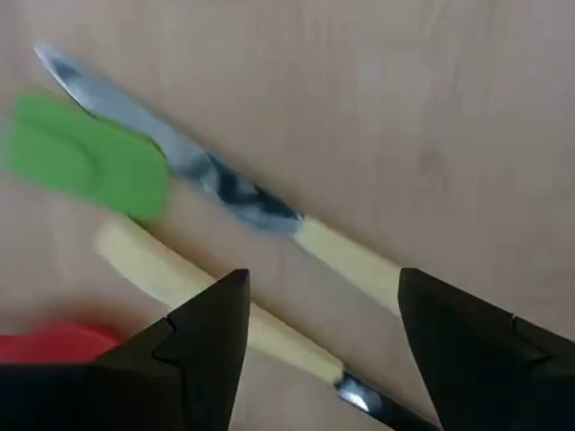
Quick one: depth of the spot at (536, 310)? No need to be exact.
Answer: 15 centimeters
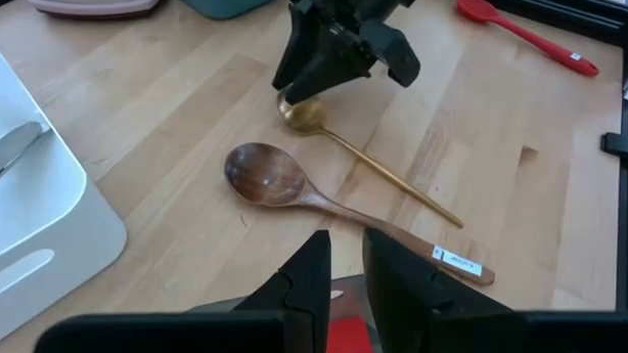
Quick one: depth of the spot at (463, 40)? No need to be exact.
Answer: 44 centimeters
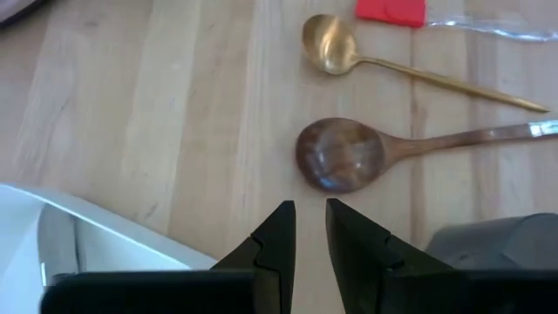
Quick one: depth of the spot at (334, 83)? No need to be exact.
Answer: 24 centimeters
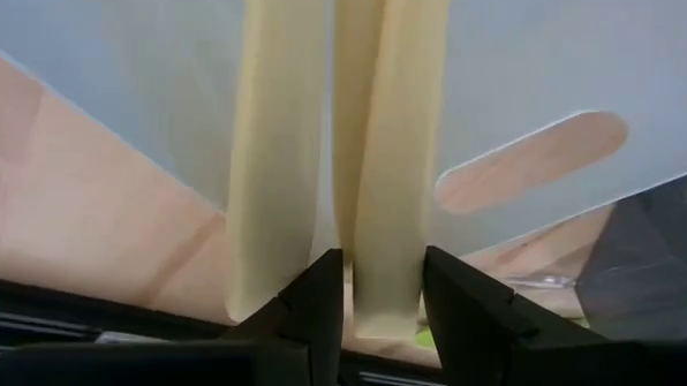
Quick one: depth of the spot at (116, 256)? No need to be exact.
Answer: 24 centimeters
